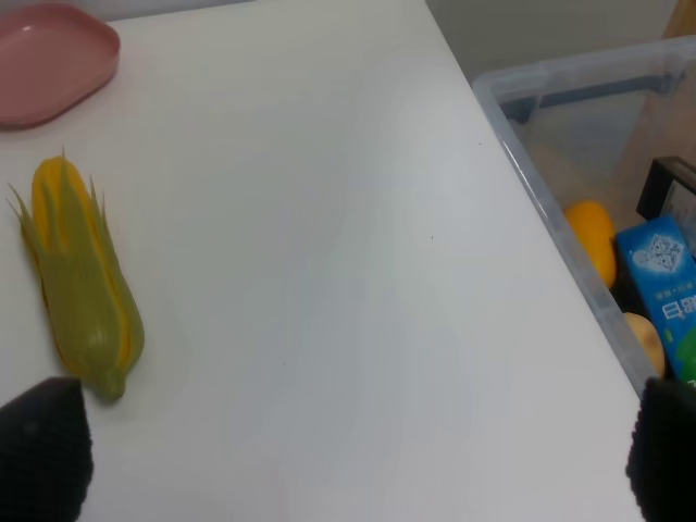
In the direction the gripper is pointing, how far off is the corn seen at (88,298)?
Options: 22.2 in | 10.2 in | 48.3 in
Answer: 10.2 in
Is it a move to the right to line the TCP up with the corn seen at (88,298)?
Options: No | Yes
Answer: No
